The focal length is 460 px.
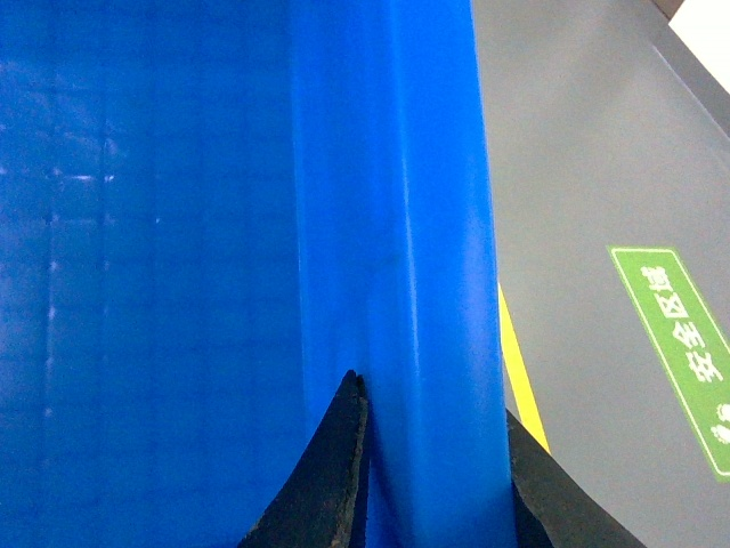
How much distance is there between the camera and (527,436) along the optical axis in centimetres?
7.4

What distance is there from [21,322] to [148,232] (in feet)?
0.21

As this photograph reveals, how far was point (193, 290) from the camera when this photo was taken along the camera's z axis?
21.3 centimetres

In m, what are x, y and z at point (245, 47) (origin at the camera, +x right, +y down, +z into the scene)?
(-0.066, -0.122, 0.234)

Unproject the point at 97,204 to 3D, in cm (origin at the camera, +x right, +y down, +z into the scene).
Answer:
(-12.8, -3.7, 21.2)

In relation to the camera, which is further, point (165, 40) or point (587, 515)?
point (165, 40)

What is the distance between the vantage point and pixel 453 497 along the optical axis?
0.216 feet

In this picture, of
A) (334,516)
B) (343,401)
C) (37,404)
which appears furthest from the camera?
(37,404)

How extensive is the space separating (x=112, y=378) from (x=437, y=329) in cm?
18.5

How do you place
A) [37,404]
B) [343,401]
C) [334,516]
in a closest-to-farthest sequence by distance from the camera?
[334,516], [343,401], [37,404]

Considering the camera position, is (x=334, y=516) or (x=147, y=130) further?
(x=147, y=130)

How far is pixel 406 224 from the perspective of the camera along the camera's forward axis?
70 mm

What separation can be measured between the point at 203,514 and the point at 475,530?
0.17 meters

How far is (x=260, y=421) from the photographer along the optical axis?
0.21 metres

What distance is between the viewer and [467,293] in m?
0.07

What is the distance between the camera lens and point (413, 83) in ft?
0.24

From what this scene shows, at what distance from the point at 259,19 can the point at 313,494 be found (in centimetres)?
24.5

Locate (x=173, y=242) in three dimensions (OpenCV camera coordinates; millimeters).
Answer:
(-94, -19, 215)

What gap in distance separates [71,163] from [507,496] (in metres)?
0.23

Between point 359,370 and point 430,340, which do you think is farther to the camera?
point 359,370

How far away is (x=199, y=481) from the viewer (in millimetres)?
201

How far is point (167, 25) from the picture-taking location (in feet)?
0.75
